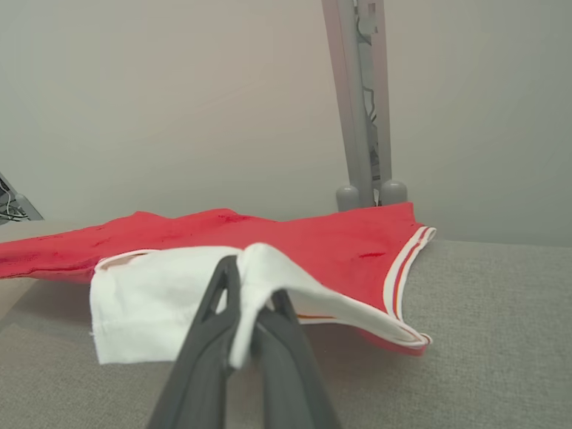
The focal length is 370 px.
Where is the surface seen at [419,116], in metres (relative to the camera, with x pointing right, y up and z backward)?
(0.178, 0.131, -0.521)

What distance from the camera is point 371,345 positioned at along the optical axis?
0.813 feet

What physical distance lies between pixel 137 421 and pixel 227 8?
1.610ft

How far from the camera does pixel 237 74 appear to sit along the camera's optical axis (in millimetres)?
548

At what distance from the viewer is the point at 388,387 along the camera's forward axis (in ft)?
0.742

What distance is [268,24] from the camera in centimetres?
49.2

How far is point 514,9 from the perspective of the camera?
416 mm

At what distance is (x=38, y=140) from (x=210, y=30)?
538mm

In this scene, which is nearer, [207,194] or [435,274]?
[435,274]

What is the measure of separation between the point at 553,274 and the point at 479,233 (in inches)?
13.40

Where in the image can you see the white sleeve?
[154, 300]

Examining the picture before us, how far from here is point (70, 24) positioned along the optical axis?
569mm

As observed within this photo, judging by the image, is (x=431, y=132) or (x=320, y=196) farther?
(x=320, y=196)

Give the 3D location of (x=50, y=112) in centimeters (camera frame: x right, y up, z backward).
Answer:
(-48.5, 21.2, -71.3)

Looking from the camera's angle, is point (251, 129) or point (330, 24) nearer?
point (330, 24)

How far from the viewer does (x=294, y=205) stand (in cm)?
67.8

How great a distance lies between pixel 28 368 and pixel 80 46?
533 mm

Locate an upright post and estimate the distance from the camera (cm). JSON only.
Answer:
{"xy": [354, 86], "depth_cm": 51.8}

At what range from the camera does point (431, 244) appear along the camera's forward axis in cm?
33.3
